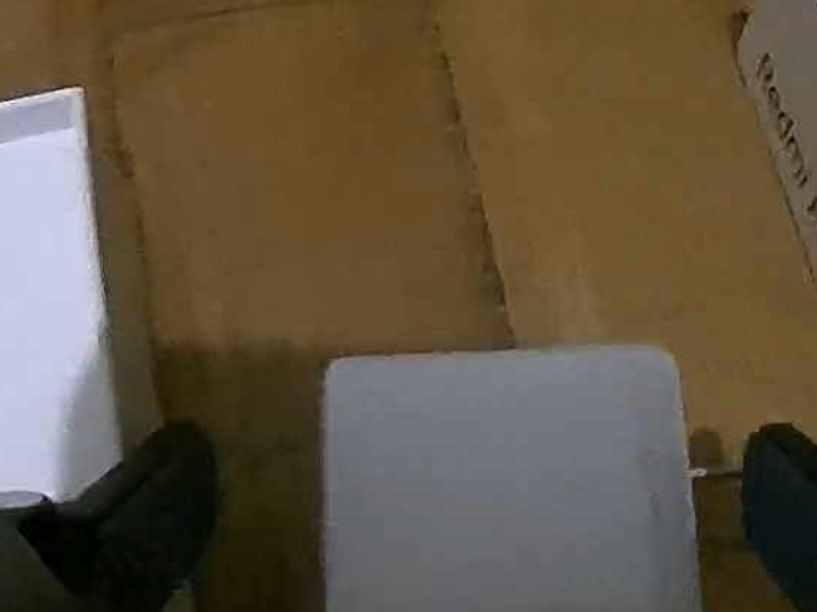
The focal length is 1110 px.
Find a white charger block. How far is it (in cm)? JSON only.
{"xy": [511, 524], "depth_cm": 15.4}
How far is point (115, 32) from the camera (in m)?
0.22
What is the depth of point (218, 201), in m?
0.21
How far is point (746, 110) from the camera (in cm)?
22.3
